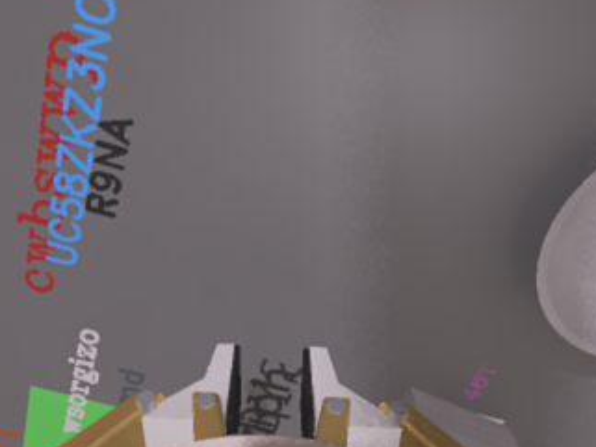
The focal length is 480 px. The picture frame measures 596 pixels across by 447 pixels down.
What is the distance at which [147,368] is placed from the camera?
0.614 feet

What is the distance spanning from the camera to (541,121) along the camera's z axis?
150 millimetres

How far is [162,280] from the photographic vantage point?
0.555 feet

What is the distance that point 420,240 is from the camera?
0.546 feet

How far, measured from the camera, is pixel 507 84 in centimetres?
14.4

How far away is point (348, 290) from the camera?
17.4 cm

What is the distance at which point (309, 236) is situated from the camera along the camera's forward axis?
0.537 feet

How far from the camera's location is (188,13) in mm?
130

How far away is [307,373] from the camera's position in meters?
0.131
